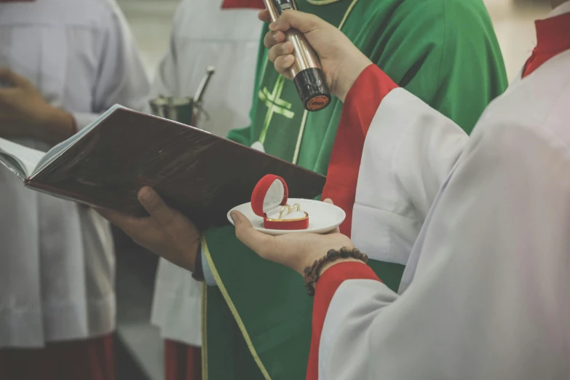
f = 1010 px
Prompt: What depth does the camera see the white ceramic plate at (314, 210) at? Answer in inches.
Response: 43.5 in.

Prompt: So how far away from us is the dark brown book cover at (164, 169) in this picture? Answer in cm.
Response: 114.1 cm.

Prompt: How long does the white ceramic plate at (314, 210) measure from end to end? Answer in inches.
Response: 5.0 in.

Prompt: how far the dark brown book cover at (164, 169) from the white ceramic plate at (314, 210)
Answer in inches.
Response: 7.0 in.

